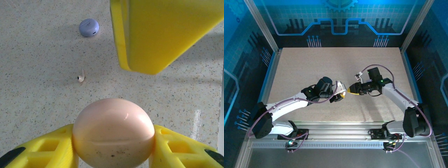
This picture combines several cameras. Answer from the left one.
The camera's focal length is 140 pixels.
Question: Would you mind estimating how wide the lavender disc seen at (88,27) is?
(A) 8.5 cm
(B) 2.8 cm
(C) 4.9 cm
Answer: (C)

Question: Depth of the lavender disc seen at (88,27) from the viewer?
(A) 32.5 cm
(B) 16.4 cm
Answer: (A)

